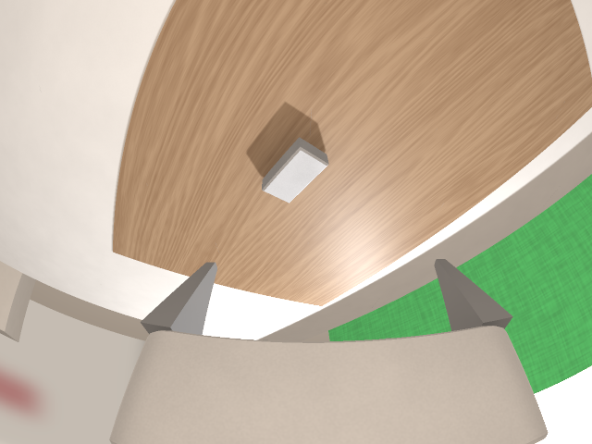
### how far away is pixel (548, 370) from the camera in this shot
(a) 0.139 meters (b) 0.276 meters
(b)

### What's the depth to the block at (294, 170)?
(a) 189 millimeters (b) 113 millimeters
(a)

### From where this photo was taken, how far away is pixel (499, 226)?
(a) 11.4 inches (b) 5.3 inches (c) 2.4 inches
(a)

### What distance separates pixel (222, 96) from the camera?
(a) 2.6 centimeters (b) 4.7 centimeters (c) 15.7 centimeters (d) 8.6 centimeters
(c)

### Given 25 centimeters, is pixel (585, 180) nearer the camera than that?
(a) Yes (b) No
(b)

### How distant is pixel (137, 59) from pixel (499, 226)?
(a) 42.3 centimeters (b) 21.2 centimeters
(a)

